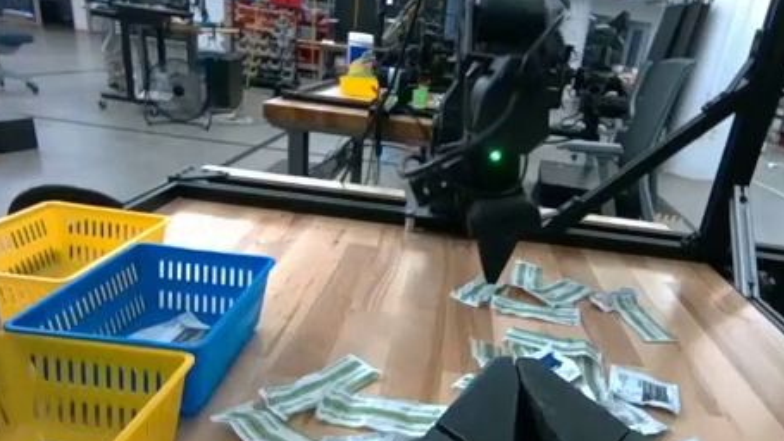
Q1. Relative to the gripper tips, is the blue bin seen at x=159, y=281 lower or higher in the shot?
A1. The blue bin seen at x=159, y=281 is higher in the shot.

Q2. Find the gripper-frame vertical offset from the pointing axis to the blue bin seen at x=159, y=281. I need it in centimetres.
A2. The up/down offset of the blue bin seen at x=159, y=281 from the tool axis, in the end effector's frame, is 8.7 centimetres down.

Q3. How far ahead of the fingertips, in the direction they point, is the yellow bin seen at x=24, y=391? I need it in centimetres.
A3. 18.2 centimetres or so.

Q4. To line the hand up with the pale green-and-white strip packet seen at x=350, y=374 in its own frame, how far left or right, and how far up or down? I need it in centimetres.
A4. It's 9.5 centimetres to the left and 14.1 centimetres down in the gripper's frame.

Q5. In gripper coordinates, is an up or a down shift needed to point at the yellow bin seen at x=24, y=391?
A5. To aim directly at the yellow bin seen at x=24, y=391, the end effector must shift, in its own frame, down.

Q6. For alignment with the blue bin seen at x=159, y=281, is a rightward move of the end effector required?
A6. Nope

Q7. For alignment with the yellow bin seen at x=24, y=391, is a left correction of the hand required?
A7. Yep

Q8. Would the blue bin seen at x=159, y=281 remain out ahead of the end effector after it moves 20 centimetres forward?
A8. Yep

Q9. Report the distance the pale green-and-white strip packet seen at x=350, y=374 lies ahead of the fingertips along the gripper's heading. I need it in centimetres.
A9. 27.5 centimetres in the pointing direction.

